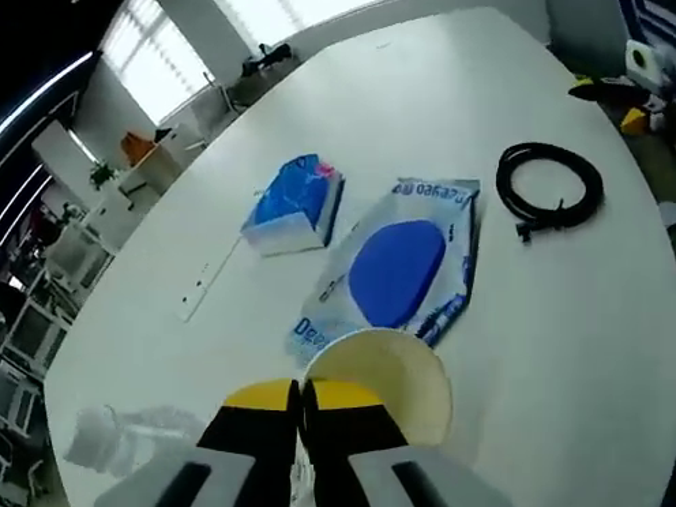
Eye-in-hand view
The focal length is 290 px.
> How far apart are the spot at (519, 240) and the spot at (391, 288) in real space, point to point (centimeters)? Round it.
approx. 14 cm
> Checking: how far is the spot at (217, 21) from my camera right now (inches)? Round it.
approx. 73 in
